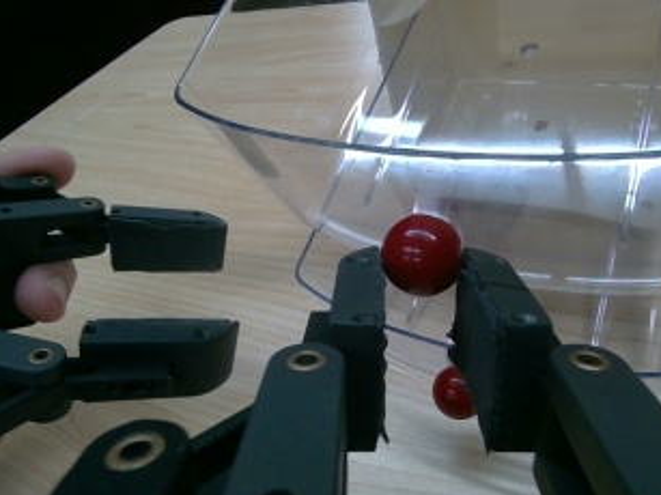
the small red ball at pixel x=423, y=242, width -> It measures about 1.7 cm.
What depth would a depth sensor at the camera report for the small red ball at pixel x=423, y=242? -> About 9.9 cm from the camera.
